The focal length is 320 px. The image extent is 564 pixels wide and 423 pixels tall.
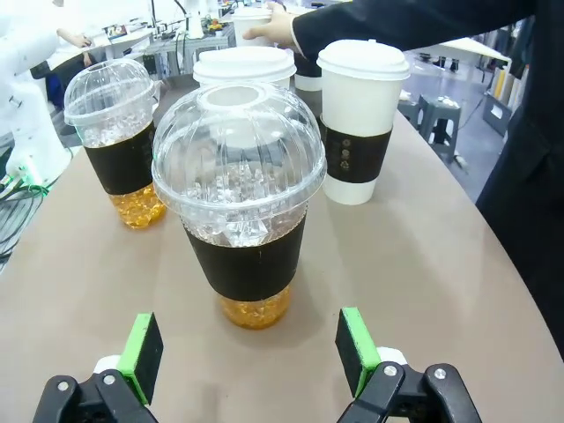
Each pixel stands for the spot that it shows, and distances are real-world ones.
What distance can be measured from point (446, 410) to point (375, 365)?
0.107 ft

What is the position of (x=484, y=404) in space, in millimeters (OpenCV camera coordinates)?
(156, 143, 182)

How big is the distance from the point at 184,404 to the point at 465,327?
0.776 feet

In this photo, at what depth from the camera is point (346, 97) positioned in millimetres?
269

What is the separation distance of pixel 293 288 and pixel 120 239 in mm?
196

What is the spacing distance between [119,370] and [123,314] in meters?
0.180

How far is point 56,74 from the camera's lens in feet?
6.630

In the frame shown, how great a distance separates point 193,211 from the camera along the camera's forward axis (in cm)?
13.6

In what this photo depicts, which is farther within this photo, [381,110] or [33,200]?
[33,200]

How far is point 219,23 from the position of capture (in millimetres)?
2167

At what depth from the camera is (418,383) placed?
3.71 inches

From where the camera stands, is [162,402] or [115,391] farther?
[162,402]

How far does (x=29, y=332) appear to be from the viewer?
225 mm

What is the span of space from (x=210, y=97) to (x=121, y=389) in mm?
129

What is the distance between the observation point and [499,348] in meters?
0.216

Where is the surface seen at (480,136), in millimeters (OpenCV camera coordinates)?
(1827, -772, 2490)

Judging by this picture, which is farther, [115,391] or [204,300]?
[204,300]

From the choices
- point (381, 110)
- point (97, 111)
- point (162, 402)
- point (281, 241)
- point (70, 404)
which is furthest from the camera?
point (381, 110)

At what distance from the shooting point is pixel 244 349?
231 mm

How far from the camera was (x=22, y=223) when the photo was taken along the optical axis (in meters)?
0.544

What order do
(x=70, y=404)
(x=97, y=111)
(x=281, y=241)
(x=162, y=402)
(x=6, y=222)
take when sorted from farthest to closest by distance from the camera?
(x=6, y=222)
(x=97, y=111)
(x=162, y=402)
(x=281, y=241)
(x=70, y=404)

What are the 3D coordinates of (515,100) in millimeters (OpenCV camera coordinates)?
(2131, -1099, 2233)
